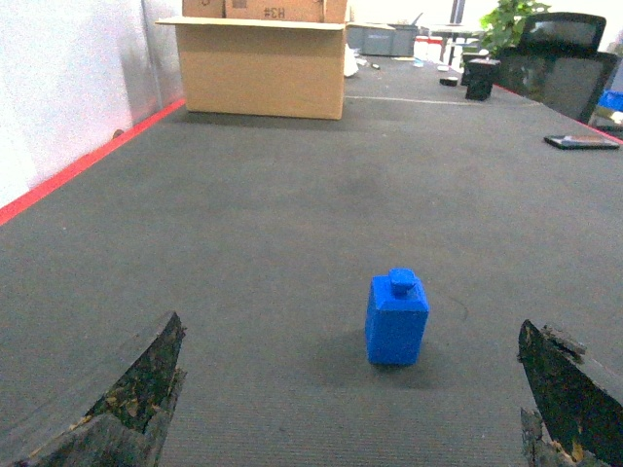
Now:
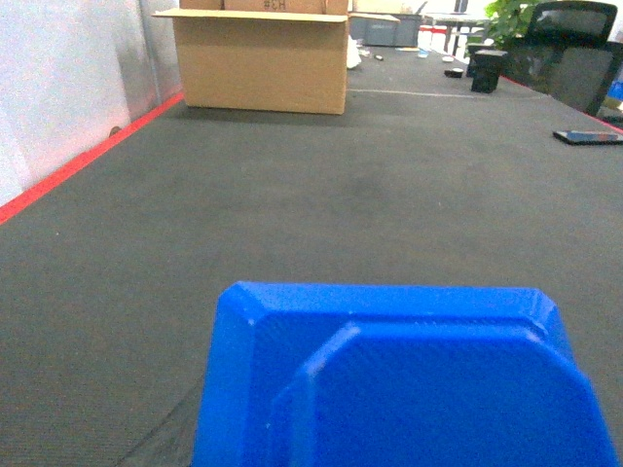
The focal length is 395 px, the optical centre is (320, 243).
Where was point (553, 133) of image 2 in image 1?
[544, 139]
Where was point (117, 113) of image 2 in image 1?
[120, 117]
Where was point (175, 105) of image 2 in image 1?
[176, 110]
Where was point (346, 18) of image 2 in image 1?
[343, 27]
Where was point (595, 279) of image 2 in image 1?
[581, 272]
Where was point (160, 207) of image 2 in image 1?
[163, 205]
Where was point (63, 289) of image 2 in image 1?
[71, 279]
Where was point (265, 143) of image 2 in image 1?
[264, 146]
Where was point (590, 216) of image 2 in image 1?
[578, 215]
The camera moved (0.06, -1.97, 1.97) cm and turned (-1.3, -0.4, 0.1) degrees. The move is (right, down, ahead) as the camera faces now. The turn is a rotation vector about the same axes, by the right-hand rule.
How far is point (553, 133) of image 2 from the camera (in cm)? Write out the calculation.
Match in image 1: (544, 139)
Lens distortion: small
Corrected for the turn = (544, 139) rotated by (1.3, 0.4, -0.1) degrees = (549, 129)
Parallax in x = 549 − 553 = -4 px, too small to triangulate
Estimated depth ≈ 102.6 cm
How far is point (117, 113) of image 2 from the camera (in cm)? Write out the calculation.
Match in image 1: (120, 117)
Lens distortion: small
Corrected for the turn = (120, 117) rotated by (1.3, 0.4, -0.1) degrees = (122, 108)
Parallax in x = 122 − 117 = 5 px, too small to triangulate
Estimated depth ≈ 94.3 cm
